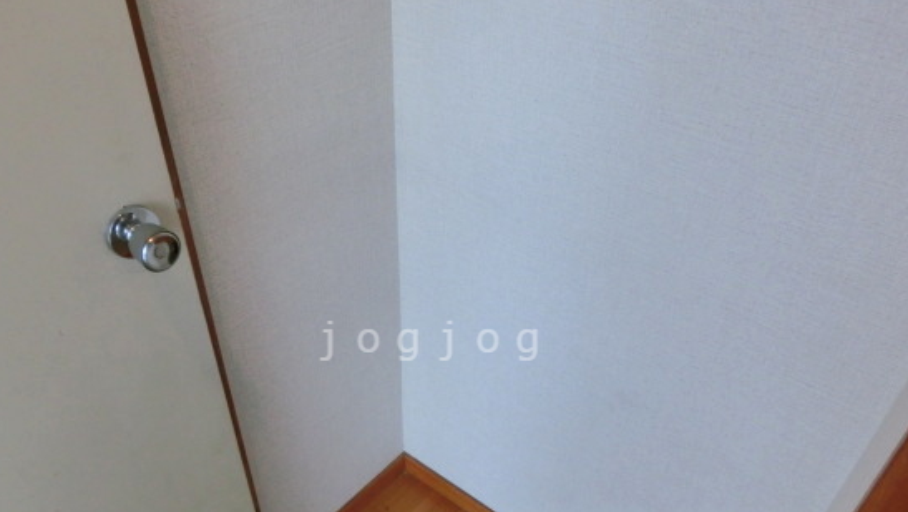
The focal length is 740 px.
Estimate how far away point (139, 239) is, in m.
0.792
